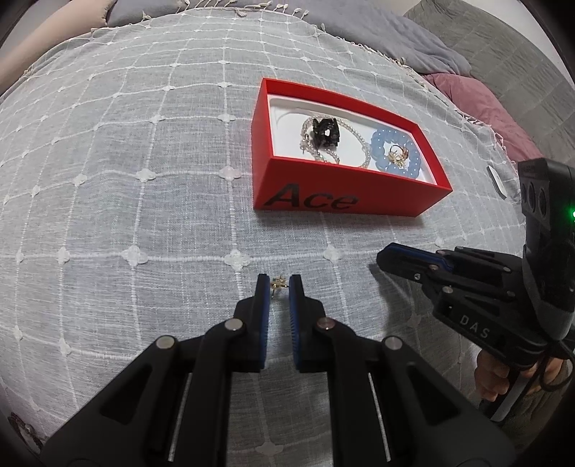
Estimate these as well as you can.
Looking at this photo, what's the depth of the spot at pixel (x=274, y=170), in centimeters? 12.3 cm
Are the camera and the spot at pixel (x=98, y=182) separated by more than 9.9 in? nope
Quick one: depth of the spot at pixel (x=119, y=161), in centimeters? 15.0 cm
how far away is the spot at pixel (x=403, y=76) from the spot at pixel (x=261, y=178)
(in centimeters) 56.1 cm
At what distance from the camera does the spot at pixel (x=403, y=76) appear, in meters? 0.407 m
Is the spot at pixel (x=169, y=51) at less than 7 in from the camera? nope
